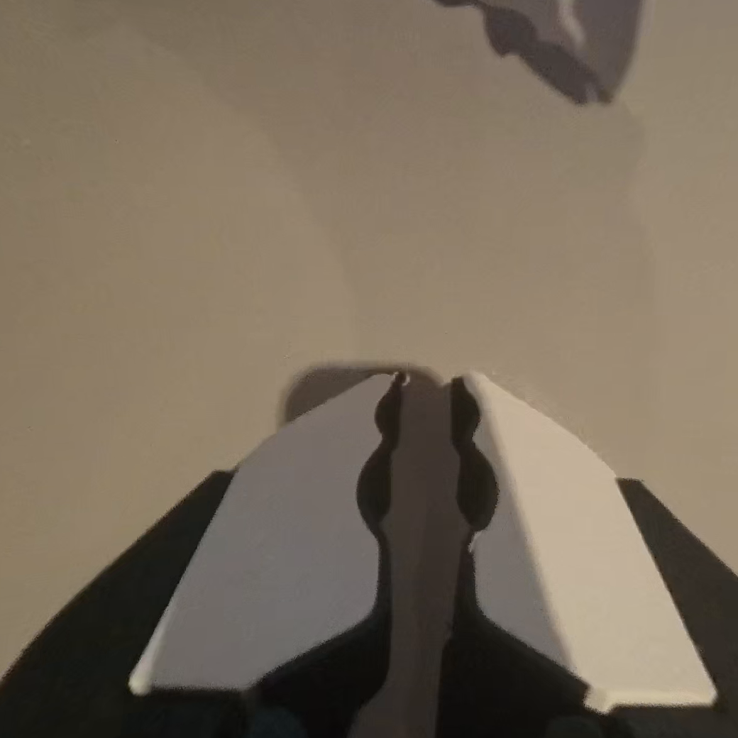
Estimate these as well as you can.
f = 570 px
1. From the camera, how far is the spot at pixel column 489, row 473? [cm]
9.3 cm
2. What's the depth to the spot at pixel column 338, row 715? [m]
0.071 m
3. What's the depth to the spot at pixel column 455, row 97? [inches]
8.4 in
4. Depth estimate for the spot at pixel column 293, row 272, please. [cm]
18.9 cm
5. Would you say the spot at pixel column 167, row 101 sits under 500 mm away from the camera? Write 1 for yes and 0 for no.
1
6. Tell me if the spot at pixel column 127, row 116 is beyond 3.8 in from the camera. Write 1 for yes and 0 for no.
1
